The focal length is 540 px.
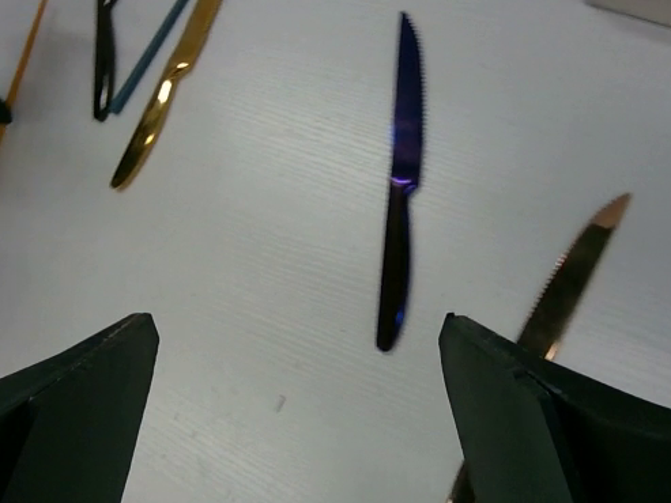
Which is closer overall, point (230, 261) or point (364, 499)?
point (364, 499)

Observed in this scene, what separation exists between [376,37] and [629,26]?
0.14m

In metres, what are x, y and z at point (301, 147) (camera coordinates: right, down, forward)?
(-0.023, -0.069, 0.353)

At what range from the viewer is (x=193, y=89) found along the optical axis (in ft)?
1.25

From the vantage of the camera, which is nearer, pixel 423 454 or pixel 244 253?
pixel 423 454

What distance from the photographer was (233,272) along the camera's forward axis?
35.4 cm

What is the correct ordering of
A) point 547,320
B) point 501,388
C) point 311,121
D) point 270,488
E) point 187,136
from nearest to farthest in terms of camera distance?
point 501,388 < point 547,320 < point 270,488 < point 311,121 < point 187,136

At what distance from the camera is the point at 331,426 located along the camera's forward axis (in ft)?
1.06

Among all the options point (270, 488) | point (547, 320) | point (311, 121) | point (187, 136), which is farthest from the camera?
point (187, 136)

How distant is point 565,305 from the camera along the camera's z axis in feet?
0.98

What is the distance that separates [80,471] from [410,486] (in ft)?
0.81

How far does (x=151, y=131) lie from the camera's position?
1.260 feet

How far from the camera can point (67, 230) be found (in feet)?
1.29

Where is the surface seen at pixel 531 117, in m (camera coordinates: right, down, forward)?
(0.113, -0.078, 0.319)

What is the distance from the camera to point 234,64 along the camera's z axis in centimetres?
37.5

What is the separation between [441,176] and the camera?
0.33 metres

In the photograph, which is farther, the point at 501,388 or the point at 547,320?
the point at 547,320

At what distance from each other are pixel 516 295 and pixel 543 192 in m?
0.06

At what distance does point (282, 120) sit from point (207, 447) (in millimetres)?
222

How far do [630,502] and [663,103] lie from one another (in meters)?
0.30

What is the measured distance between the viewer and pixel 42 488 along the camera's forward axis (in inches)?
3.28

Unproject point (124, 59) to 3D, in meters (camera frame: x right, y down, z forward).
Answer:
(-0.163, -0.149, 0.401)

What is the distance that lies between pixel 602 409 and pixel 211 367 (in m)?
0.30
